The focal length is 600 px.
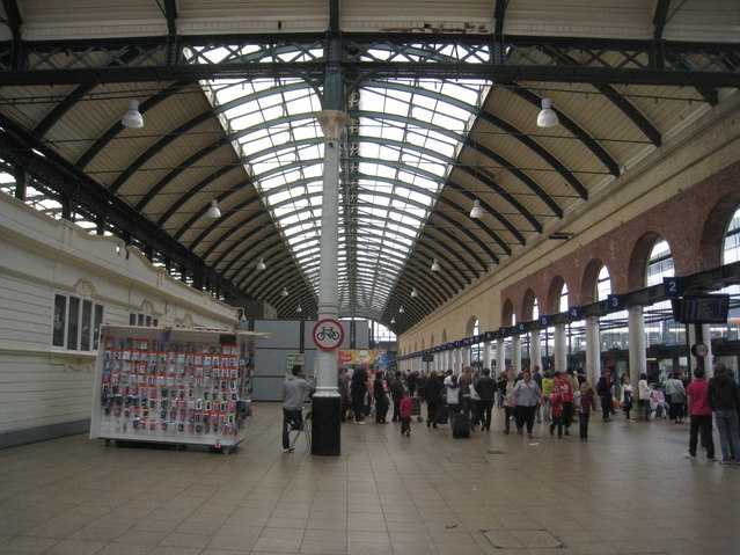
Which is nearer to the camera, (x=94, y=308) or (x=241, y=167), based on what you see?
(x=94, y=308)

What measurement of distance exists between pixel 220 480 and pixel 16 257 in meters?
6.02

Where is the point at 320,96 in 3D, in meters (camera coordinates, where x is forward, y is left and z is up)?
(12.44, 1.03, 3.73)

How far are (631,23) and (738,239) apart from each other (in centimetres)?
615

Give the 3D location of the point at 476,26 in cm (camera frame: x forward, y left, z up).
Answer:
(1222, -216, 509)

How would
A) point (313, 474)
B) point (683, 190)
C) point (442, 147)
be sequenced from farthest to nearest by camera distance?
point (442, 147), point (683, 190), point (313, 474)

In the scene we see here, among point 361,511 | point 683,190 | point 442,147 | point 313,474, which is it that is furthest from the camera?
point 442,147

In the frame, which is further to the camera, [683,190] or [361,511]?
[683,190]

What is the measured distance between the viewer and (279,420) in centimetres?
1775

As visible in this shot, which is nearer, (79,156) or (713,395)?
(713,395)

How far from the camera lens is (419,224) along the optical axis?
3322cm

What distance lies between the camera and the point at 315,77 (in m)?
12.7

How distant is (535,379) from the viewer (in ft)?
58.9

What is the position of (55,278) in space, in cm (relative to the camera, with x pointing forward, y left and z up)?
(1228, 641, -2)

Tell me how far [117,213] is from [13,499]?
55.7ft

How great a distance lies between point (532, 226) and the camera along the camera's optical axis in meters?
27.1

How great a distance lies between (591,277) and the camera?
2196cm

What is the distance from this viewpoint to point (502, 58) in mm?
12029

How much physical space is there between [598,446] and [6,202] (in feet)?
39.3

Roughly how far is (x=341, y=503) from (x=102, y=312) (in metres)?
10.1

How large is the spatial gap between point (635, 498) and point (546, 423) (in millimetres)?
10536

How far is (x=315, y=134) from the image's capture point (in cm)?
2402

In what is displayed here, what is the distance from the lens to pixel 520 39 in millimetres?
12240
